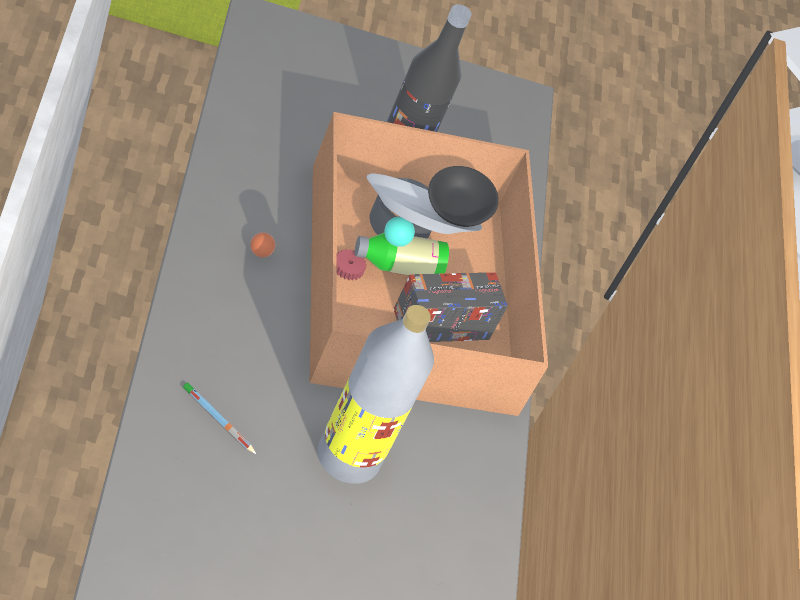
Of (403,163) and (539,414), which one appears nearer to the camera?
(403,163)

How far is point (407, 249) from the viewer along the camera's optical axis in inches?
99.46

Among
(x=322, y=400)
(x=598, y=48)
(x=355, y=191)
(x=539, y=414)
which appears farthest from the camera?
(x=598, y=48)

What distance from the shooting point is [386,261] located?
99.35 inches

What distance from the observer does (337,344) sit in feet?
7.664

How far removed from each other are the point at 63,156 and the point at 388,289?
591mm

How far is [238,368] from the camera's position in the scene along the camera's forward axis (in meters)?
2.382

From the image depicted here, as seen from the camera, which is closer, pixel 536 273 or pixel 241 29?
pixel 536 273

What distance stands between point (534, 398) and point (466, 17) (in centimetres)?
138.9

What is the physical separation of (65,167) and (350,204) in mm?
567

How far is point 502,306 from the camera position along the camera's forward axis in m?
2.476

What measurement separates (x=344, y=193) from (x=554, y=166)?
1.625 metres

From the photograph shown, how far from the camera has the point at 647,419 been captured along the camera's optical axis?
291.1 cm

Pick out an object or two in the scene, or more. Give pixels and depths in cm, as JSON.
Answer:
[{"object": "bottle", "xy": [404, 256], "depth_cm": 252.5}]

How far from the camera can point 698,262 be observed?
2.874m

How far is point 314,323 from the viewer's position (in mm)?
2438

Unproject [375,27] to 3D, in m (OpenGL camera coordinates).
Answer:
(-0.059, 0.662, -4.304)

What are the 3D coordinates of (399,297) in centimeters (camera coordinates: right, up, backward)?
(-0.1, 0.4, -249.9)
